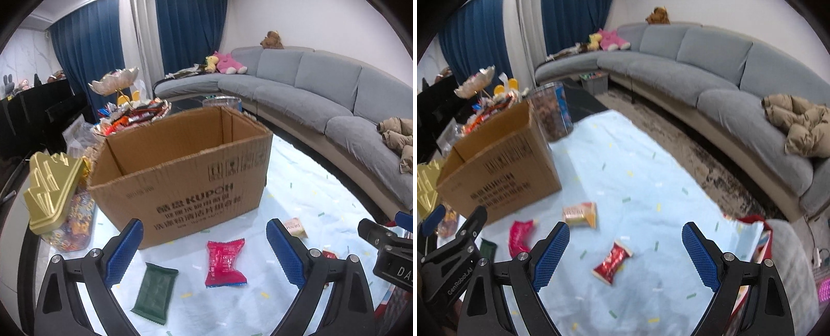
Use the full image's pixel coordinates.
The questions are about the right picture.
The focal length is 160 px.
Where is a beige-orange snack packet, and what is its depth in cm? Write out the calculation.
Position in the image: (581, 214)
Endpoints: (579, 203), (579, 225)
Size in pixels = 225 - 203 = 22 px
Actual size: about 3.4 cm
Distance from the camera = focal length * actual size / size in pixels = 160 * 3.4 / 22 = 24.7 cm
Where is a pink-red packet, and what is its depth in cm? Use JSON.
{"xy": [520, 238], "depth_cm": 20.3}
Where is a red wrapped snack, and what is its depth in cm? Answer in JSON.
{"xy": [612, 262], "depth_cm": 19.3}
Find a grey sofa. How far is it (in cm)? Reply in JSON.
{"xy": [701, 77], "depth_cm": 74.9}
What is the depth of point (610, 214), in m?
0.256
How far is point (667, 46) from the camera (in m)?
1.216
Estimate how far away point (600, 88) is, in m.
1.508
